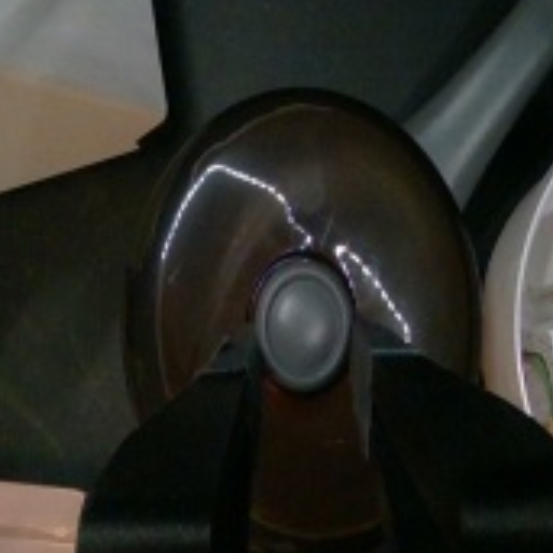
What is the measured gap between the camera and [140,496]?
0.243ft

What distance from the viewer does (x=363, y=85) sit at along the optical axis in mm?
248

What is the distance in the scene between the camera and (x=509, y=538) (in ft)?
0.230

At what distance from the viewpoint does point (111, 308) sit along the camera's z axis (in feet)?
0.793

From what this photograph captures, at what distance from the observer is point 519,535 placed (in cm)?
7.0

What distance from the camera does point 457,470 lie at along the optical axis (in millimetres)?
75

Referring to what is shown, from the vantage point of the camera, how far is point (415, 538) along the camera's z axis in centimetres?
10.7

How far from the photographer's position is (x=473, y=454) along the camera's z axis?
0.078 m
